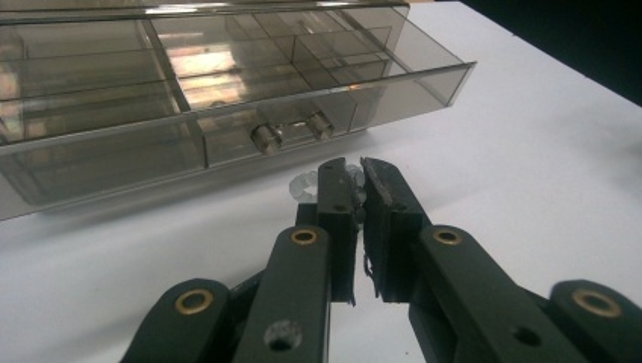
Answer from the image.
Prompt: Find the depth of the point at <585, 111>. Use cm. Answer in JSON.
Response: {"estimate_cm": 38.3}

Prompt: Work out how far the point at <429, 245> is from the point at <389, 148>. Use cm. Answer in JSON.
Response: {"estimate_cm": 21.1}

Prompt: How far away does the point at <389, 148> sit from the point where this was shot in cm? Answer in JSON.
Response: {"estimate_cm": 27.4}

